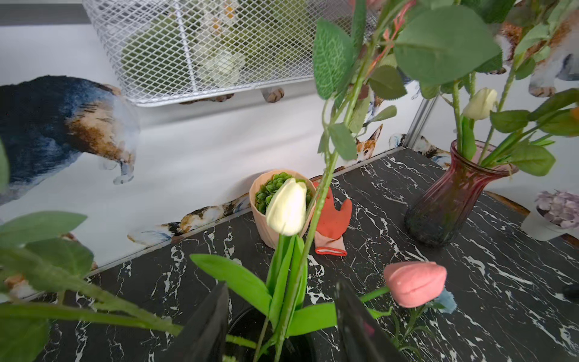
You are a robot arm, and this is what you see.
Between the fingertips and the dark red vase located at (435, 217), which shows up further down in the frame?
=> the fingertips
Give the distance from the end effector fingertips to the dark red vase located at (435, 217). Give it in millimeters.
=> 449 millimeters
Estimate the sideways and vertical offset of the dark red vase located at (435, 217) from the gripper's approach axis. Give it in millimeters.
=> right by 313 millimeters, then down by 171 millimeters
